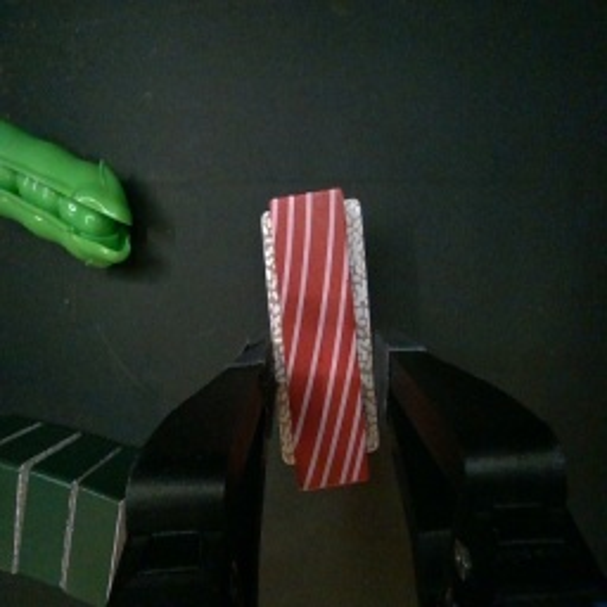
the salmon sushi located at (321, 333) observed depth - 4.7 in
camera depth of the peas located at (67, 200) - 6.1 in
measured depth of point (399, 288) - 6.1 in
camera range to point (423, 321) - 6.1 in
